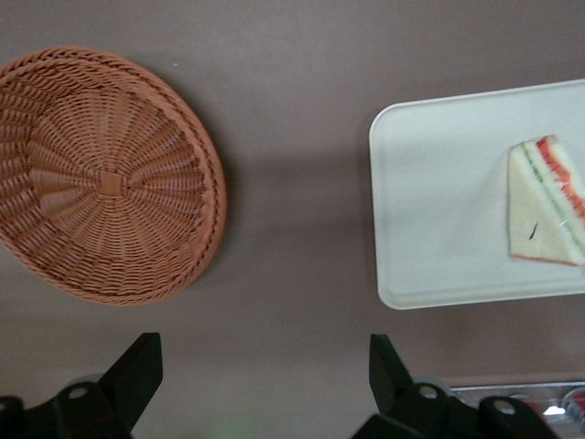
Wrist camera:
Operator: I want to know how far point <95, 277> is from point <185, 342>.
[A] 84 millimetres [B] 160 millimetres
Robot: B
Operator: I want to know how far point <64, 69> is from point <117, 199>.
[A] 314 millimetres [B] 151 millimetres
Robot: B
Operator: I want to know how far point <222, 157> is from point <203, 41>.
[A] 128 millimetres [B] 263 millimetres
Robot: A
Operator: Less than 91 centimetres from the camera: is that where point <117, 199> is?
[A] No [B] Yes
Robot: B
